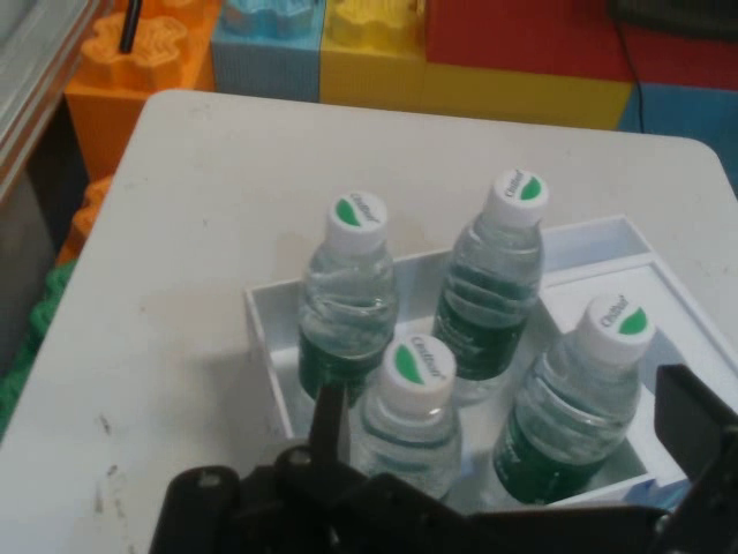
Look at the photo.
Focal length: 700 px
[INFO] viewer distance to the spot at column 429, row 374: 30 cm
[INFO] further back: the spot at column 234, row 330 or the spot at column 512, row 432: the spot at column 234, row 330
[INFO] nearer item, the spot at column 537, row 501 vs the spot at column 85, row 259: the spot at column 537, row 501
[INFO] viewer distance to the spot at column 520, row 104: 101 cm
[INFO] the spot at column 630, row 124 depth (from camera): 102 cm
